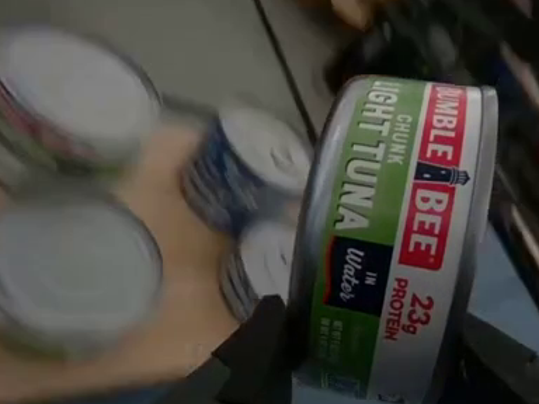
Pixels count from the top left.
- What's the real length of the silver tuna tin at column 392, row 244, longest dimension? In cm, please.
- 6.7 centimeters
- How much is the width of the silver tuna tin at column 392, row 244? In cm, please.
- 3.3 centimeters
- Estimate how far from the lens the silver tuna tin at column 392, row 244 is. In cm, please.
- 8.2 centimeters
